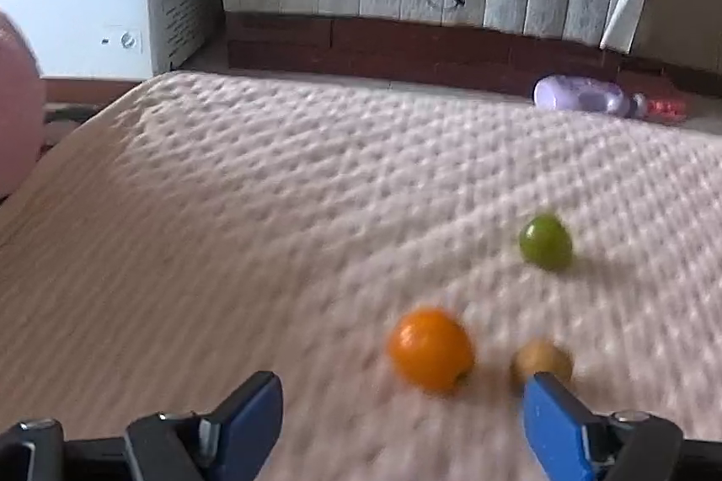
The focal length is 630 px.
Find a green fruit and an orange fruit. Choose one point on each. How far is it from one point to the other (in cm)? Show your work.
Green fruit: pixel (543, 240), depth: about 31.0 cm
Orange fruit: pixel (431, 355), depth: about 23.4 cm
Gap in the image plane: about 7.3 cm
Depth gap = 31.0 - 23.4 = 7.6 cm
Straight-line distance = sqrt(gap in the image plane^2 + depth gap^2) = sqrt(7.3^2 + 7.6^2) = 10.5 cm
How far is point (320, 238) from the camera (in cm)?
32.3
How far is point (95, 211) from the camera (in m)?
0.33
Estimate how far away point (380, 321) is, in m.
0.28
